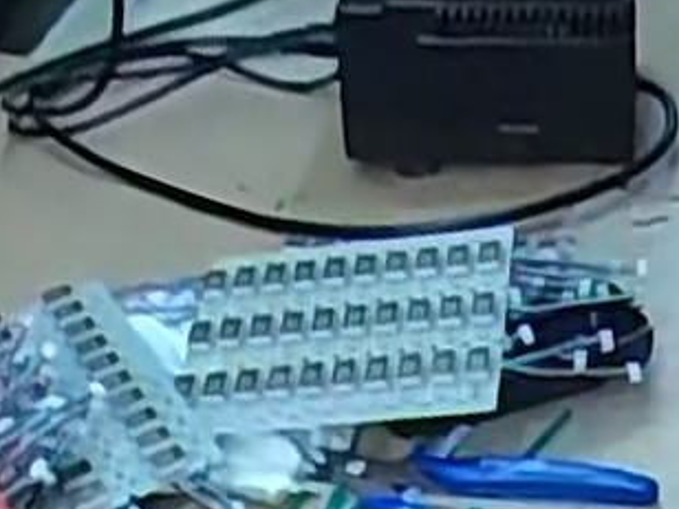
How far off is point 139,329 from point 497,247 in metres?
0.151

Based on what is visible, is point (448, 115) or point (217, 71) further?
point (217, 71)

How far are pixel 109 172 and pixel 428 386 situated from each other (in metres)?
0.294

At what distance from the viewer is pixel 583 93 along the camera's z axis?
739mm

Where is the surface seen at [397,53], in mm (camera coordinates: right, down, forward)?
(28, -95, 747)

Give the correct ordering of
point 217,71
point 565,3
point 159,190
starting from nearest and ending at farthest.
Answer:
point 565,3, point 159,190, point 217,71

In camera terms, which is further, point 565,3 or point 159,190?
point 159,190

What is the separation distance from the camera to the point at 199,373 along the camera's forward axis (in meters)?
0.615

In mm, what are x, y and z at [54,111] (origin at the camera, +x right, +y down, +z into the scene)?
(-149, -75, 843)

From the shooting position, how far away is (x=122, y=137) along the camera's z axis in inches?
32.10

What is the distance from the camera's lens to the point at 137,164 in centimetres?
79.7

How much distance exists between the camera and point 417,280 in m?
0.617

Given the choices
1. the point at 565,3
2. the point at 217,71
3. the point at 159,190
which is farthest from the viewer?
the point at 217,71

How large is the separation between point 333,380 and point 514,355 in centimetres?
6.9

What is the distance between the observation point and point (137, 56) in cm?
90.5

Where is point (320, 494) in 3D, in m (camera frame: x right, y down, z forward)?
(-0.007, 0.089, 0.577)

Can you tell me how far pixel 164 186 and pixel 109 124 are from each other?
0.065 meters

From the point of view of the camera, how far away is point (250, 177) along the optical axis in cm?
79.6

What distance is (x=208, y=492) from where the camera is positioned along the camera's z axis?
569 millimetres

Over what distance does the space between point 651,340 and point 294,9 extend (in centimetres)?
36.2

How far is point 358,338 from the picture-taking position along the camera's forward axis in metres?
0.604

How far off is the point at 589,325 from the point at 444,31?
0.192m

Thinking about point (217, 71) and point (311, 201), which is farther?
point (217, 71)
